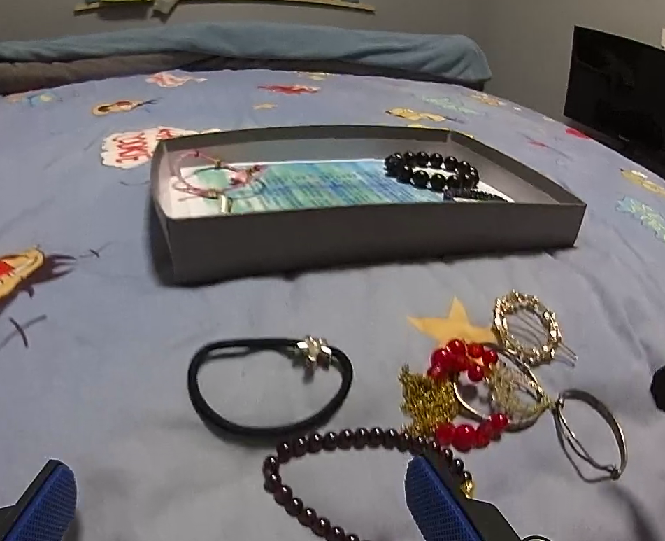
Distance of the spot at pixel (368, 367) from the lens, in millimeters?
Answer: about 169 mm
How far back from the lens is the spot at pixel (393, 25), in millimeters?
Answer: about 2286 mm
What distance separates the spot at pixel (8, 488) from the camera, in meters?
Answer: about 0.092 m
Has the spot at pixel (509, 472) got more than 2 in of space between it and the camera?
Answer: yes
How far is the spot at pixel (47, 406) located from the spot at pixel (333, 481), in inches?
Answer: about 4.1 in
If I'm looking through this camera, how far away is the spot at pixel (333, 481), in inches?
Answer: about 5.1 in
